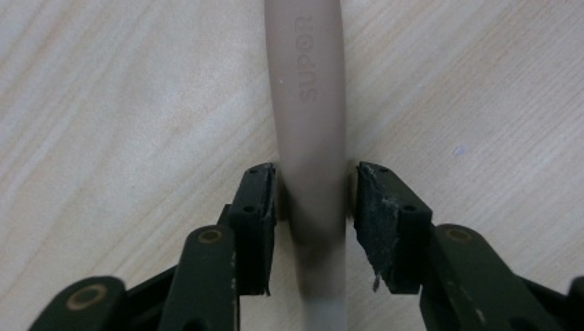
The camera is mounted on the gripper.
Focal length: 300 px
The spoon handle near 307,104 has a depth from the camera of 8 centimetres.
The distance between the lens and the point at 524,50 is 11 centimetres.
Depth comparison of the point at 562,257 and the point at 317,259: the farther is the point at 562,257.
The point at 485,149 lies at roughly 12 centimetres from the camera.
Along the camera's viewing axis, the point at 291,258 is 11 centimetres out.
